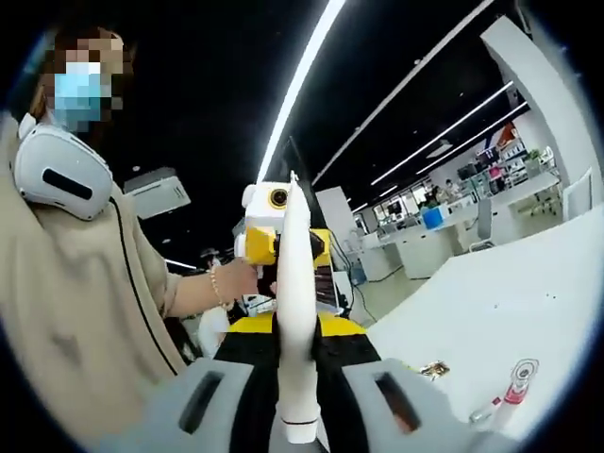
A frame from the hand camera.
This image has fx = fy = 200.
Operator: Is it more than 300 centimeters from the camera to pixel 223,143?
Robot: no
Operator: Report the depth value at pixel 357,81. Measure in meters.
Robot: 1.897 meters
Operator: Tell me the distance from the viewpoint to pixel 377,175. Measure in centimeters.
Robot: 508.1 centimeters
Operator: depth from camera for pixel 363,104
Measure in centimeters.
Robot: 235.9 centimeters
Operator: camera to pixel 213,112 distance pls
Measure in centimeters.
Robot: 171.2 centimeters
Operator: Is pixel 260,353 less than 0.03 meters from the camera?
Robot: no
